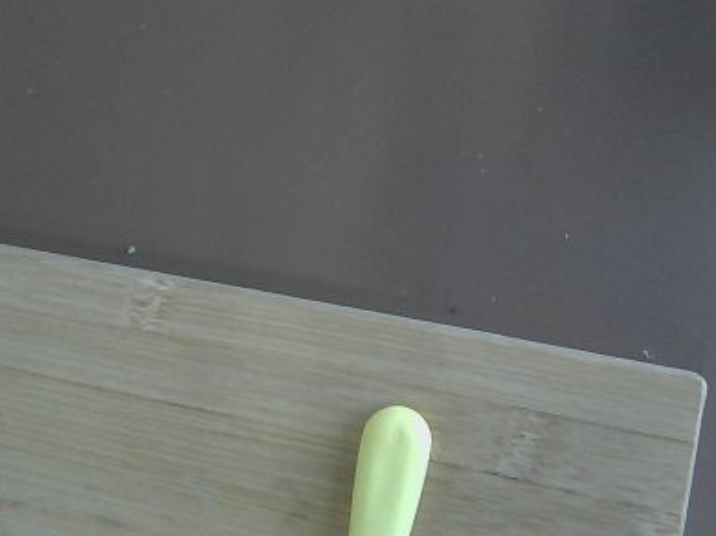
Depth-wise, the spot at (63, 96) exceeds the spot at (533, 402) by 6.4 cm.
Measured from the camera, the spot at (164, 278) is 30.0 cm away.
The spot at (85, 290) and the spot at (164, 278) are 2.9 cm apart.
